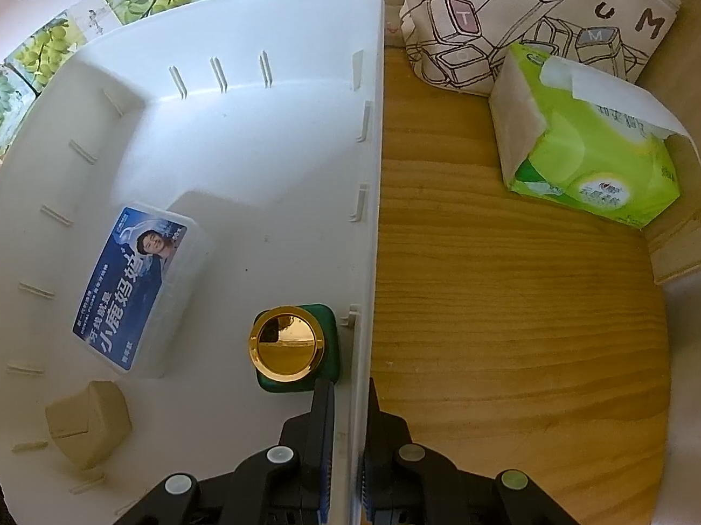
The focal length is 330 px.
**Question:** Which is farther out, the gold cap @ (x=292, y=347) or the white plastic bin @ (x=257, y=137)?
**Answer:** Farther: the white plastic bin

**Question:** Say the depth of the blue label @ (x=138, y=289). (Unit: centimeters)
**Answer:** It's 14.7 centimeters away.

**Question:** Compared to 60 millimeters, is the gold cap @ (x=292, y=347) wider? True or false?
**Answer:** false

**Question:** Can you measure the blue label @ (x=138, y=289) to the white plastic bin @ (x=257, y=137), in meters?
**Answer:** Roughly 0.128 meters in a straight line.

